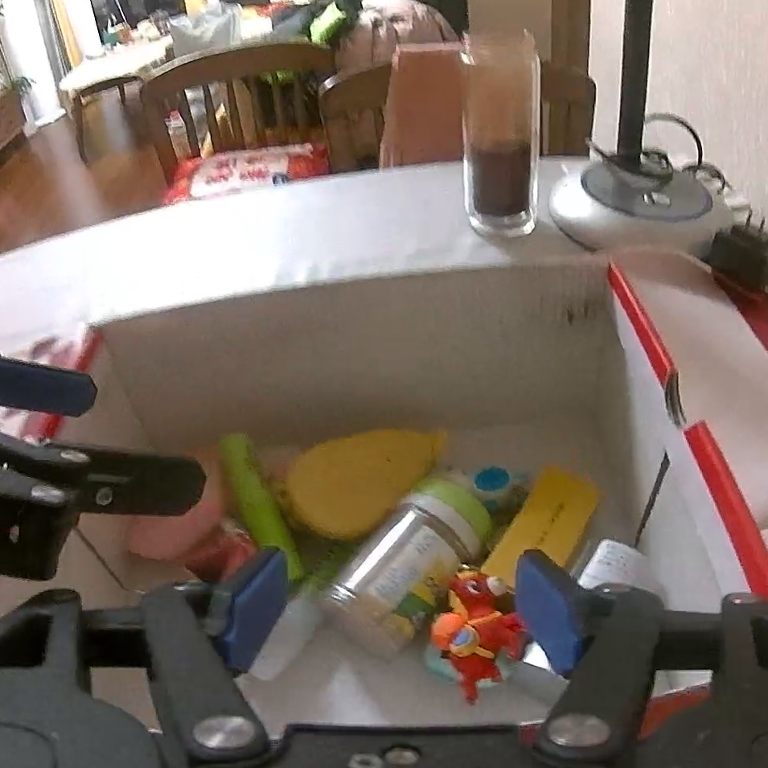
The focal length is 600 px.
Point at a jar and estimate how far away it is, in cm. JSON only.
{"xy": [383, 599], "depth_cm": 23.7}
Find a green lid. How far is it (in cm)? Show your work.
Position in the image: (449, 494)
Endpoints: (427, 479), (491, 529)
Size in the image = sqrt((491 - 427)**2 + (529 - 479)**2) = 81 px
Physical size ~ 3.8 cm
Distance from the camera = focal length * physical size / size in the image = 600 * 3.8 / 81 = 28.1 cm
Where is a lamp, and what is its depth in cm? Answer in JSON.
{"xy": [628, 195], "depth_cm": 48.7}
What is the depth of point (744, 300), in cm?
42.6
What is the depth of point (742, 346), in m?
0.390
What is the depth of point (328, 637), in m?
0.267
